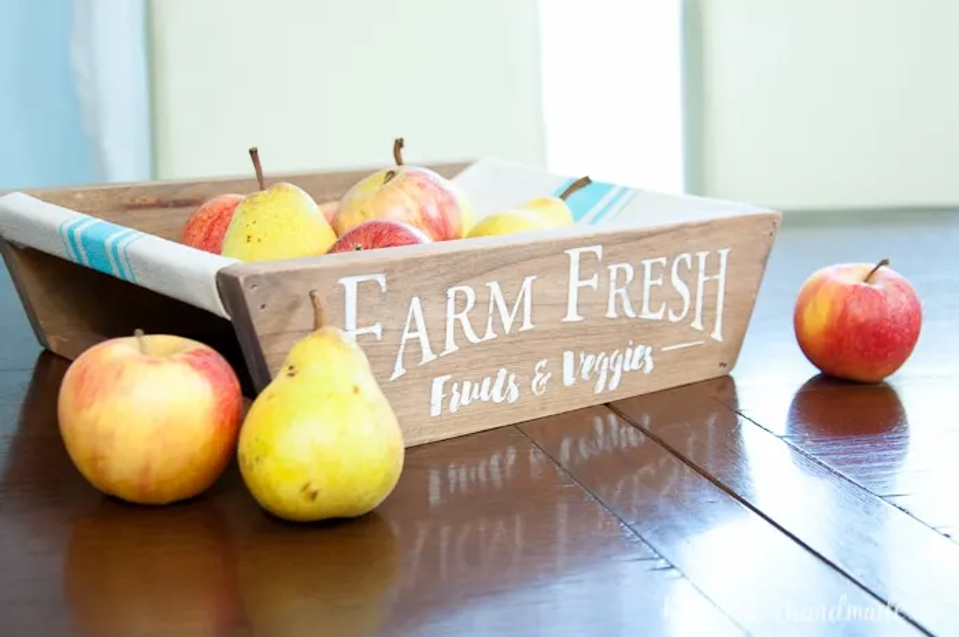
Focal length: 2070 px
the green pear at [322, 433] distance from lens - 87.4 centimeters.
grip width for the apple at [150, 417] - 8.0 centimeters.
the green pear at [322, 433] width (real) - 6.8 centimeters.
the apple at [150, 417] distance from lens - 89.7 centimeters.
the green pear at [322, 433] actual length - 9.6 centimeters.
